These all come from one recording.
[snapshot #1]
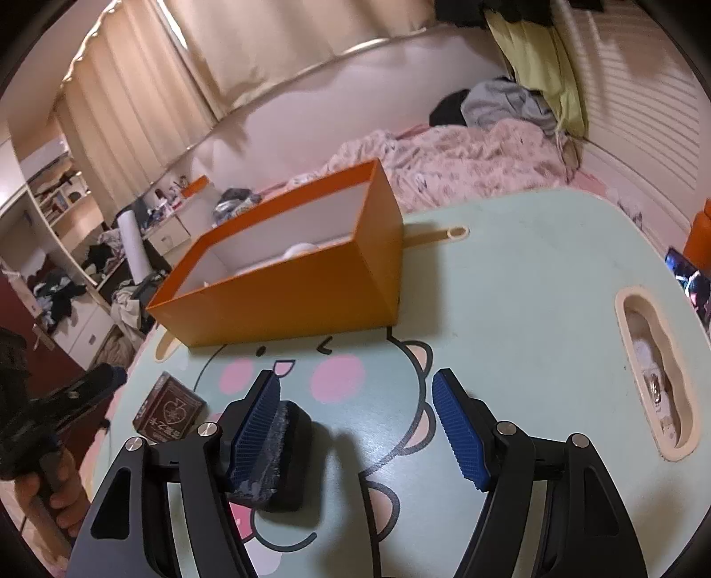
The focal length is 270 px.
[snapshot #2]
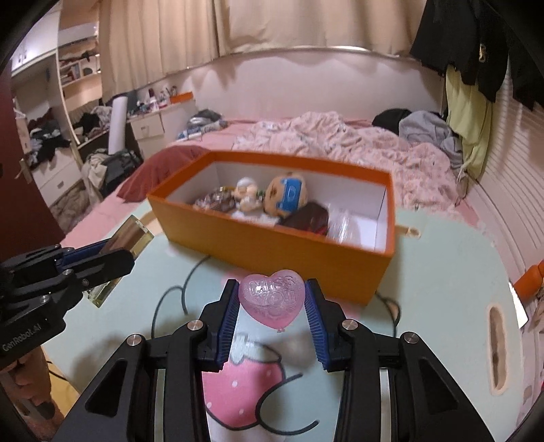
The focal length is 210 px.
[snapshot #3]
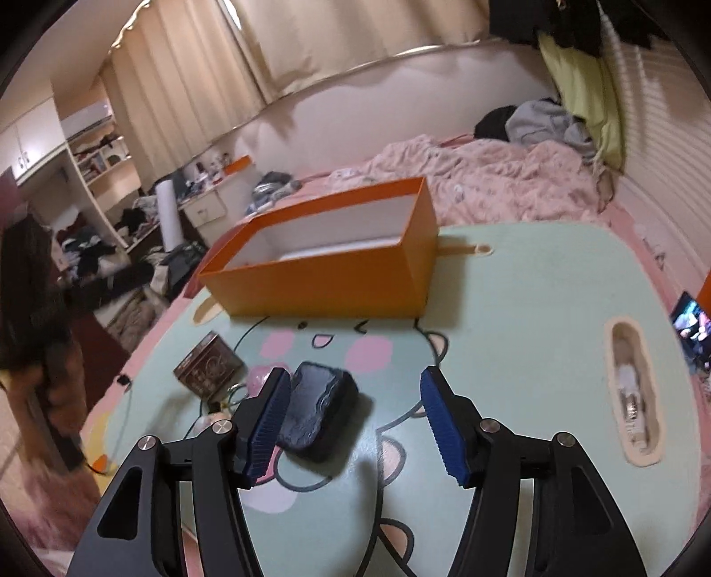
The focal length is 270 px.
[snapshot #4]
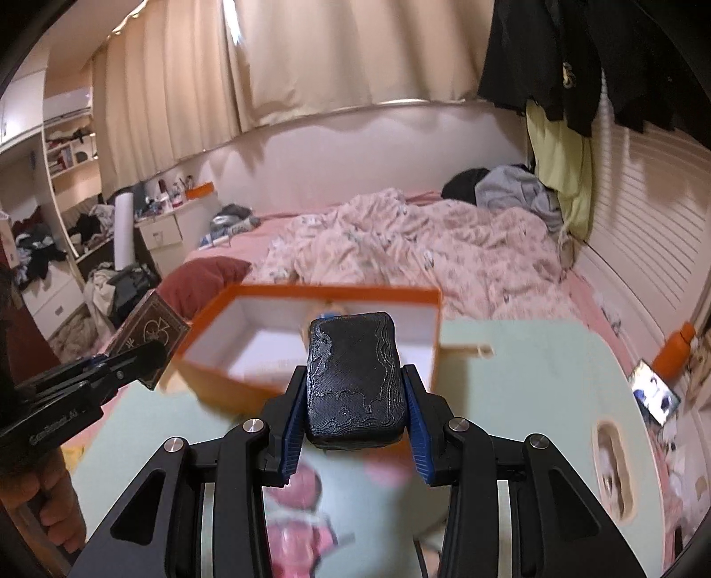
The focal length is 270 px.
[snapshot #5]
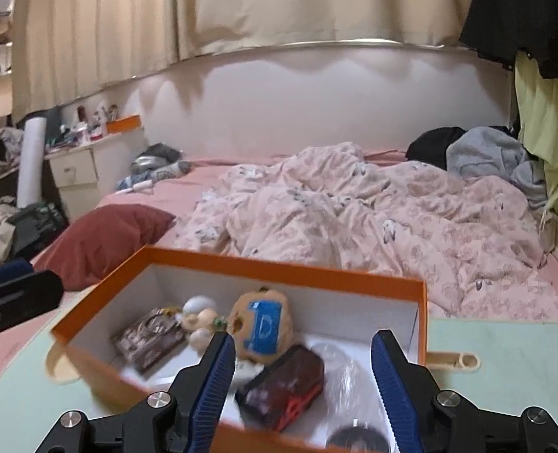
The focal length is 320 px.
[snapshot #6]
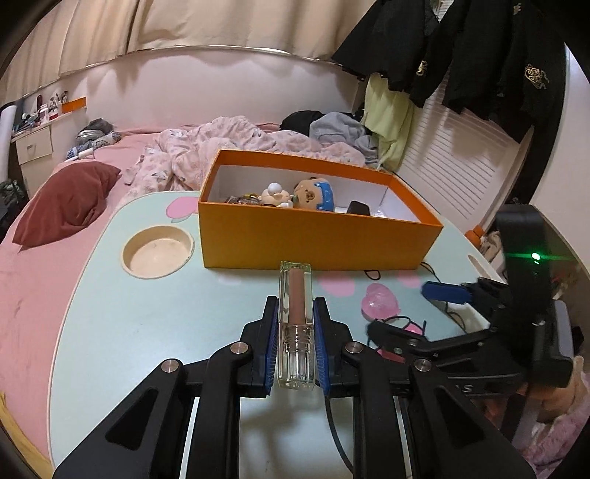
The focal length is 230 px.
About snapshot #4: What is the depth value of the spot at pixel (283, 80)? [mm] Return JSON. {"value_mm": 1059}
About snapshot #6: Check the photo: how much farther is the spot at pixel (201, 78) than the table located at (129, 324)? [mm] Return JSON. {"value_mm": 865}
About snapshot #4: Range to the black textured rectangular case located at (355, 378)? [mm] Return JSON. {"value_mm": 105}
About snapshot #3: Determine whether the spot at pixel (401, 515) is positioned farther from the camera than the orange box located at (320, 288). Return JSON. {"value": false}
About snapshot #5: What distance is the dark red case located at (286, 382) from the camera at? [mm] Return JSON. {"value_mm": 163}
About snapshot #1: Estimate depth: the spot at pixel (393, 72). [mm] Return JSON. {"value_mm": 961}
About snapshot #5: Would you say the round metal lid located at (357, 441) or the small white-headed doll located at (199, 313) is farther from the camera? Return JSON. {"value": "small white-headed doll"}
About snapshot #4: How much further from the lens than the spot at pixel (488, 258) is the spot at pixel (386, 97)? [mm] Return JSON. {"value_mm": 345}
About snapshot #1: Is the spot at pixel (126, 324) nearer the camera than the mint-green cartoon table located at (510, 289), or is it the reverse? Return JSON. {"value": "mint-green cartoon table located at (510, 289)"}
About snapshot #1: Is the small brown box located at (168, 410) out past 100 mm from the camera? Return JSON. {"value": true}
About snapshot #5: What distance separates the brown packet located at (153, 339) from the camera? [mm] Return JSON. {"value_mm": 229}
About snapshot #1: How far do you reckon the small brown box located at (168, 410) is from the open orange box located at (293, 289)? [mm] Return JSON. {"value_mm": 139}
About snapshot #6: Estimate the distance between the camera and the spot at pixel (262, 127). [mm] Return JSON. {"value_mm": 1274}
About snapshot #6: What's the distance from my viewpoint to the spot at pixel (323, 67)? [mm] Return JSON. {"value_mm": 1116}
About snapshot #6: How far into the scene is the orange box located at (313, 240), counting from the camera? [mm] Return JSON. {"value_mm": 188}
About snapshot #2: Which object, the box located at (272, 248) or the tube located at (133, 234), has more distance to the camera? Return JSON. {"value": "box"}
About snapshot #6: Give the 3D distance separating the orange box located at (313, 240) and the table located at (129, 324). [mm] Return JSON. {"value_mm": 166}
